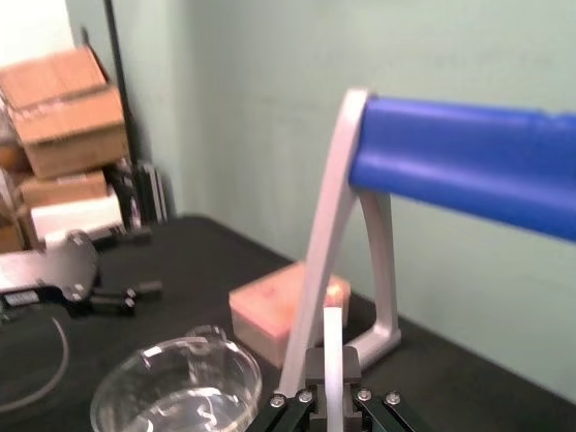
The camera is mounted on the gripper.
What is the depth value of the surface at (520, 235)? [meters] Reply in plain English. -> The distance between the lens and the surface at (520, 235) is 0.616m.
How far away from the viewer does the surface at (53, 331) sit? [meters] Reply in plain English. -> The z-distance from the camera to the surface at (53, 331) is 0.498m.
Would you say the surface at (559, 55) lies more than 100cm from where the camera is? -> No
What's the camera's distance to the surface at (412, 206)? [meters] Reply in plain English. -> The distance between the lens and the surface at (412, 206) is 0.763m.
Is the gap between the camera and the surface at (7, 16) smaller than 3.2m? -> Yes
